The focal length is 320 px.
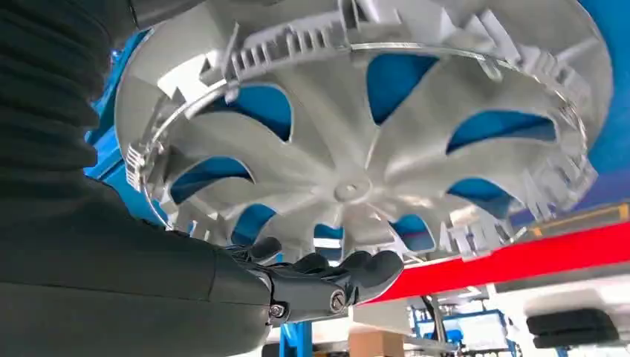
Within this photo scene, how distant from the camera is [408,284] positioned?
49.9 centimetres

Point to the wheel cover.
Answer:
(349, 187)

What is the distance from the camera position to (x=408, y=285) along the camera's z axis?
499mm
